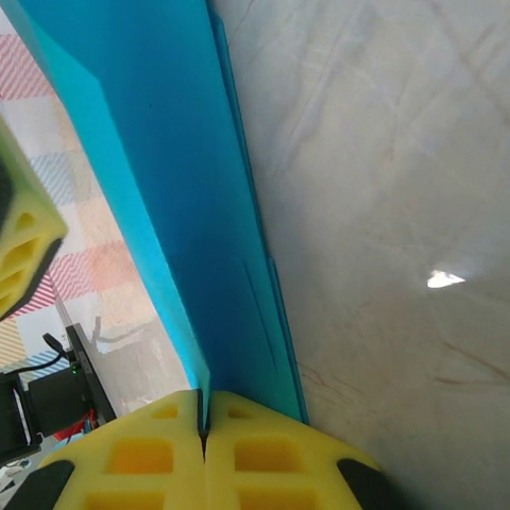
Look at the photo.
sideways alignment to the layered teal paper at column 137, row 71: 0.4 in left.
